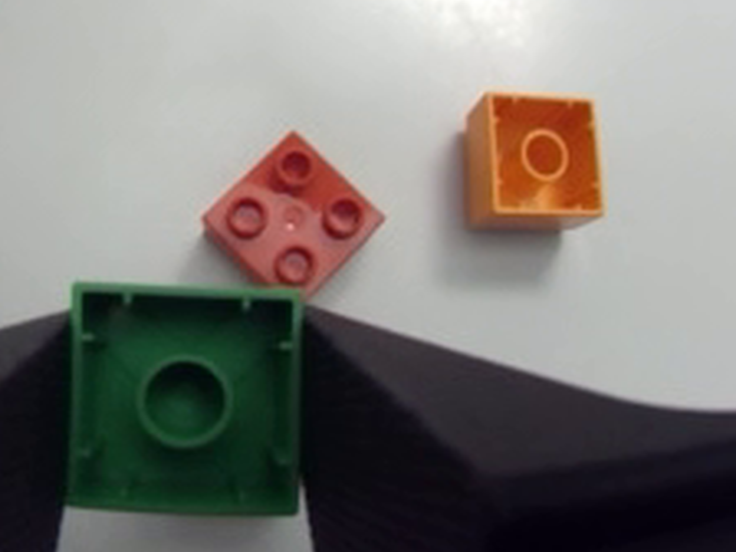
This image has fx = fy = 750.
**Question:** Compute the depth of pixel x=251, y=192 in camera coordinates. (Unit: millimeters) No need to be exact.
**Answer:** 171 mm

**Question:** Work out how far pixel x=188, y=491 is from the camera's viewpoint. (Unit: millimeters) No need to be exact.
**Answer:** 101 mm

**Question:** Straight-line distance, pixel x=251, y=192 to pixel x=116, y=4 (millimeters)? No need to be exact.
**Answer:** 75 mm

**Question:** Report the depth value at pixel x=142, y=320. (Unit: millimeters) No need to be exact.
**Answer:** 101 mm

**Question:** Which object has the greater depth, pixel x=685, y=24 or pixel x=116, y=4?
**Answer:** pixel x=685, y=24

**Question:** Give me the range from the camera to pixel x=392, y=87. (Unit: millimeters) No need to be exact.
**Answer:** 204 mm

